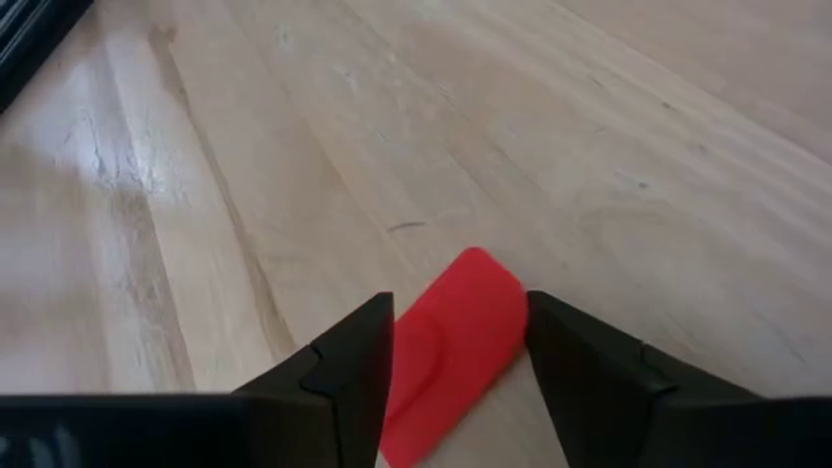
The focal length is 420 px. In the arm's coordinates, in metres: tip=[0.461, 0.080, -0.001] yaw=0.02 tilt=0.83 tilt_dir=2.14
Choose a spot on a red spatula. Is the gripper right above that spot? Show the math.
Red spatula: at (455, 330)
Going straight down, the gripper lands at: (458, 307)
Offset right in the image: about 0.001 m
Offset up in the image: about -0.006 m
Image right, in the arm's axes = (cos(yaw), sin(yaw)) = (cos(0.02), sin(0.02)) = (1.000, 0.020)
Image up, in the arm's axes = (-sin(yaw), cos(yaw)) = (-0.020, 1.000)
Move = offset right * image right + offset up * image up = 0.001 * (1.000, 0.020) + (-0.006) * (-0.020, 1.000) = (0.001, -0.006) m
Goal = tip + move = (0.461, 0.080) + (0.001, -0.006) = (0.462, 0.074) m
Distance to move = sqrt(0.001^2 + (-0.006)^2) = 0.006 m
Lined up (within 0.02 m)? 0.006 < 0.02, so yes
